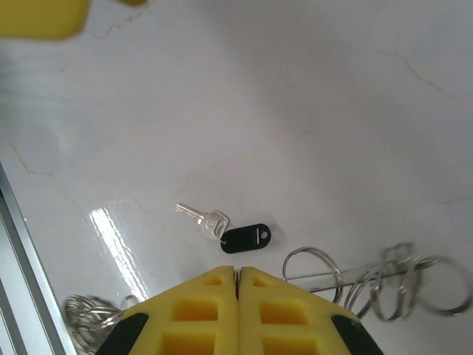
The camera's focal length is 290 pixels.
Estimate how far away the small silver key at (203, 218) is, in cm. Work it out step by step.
Physical span ≈ 5.3 cm
Endpoints: (176, 205), (225, 230)
Apparent span = √((225 − 176)² + (230 − 205)²) = 55 px
Distance from the camera = focal length × physical span / apparent span = 290 × 5.3 / 55 = 27.9 cm
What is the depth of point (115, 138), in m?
0.296
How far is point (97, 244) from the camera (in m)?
0.271
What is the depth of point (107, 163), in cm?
29.0
